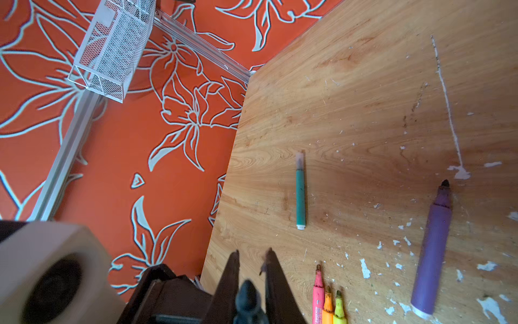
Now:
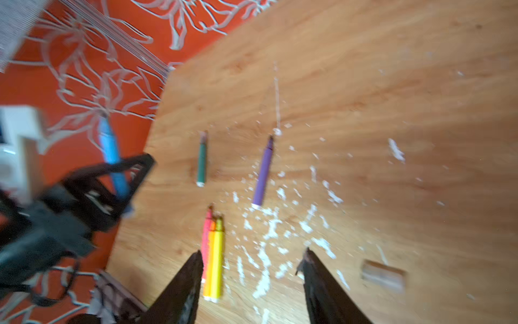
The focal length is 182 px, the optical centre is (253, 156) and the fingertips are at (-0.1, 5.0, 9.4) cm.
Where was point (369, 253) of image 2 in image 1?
out of view
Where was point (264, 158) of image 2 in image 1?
[434, 224]
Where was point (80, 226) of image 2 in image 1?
out of view
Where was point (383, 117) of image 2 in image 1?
out of view
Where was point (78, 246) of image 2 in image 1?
out of view
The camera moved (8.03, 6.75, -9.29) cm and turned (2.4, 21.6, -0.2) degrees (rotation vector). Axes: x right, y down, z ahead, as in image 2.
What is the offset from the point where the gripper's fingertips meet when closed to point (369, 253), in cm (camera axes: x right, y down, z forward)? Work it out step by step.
In image 1: out of view, so can't triangulate
Depth by eye ≈ 20.4 cm
Right of the camera ≈ 13.1 cm
Down from the camera ≈ 10.2 cm
Offset = (right, down, depth) − fingertips = (13.1, 10.2, 20.4) − (-0.1, 5.0, 9.4) = (13.2, 5.2, 11.0) cm
If I closed now, would that point be between the fingertips? no
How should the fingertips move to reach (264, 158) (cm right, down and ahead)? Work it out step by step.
In image 1: (434, 224)
Lens distortion: small
With the camera's turn undone = (434, 224) rotated by (-2.4, -21.6, 0.2) degrees = (332, 216)
Disparity in x = 332 − 264 = 68 px
Pixels from centre = 332 − 253 = 79 px
Depth = (focal length × move right − pixels from centre × move ahead) / disparity = (182 × 8.03 − 79 × (-9.29)) / 68 = (1461.46 − (-733.91)) / 68 = 2195.37 / 68 = 32.3 cm
Right of the camera ≈ 2.0 cm
Down from the camera ≈ 0.2 cm
Offset = (right, down, depth) − fingertips = (2.0, 0.2, 32.3) − (-0.1, 5.0, 9.4) = (2.1, -4.8, 22.9) cm
If I closed now, would that point be between the fingertips? no
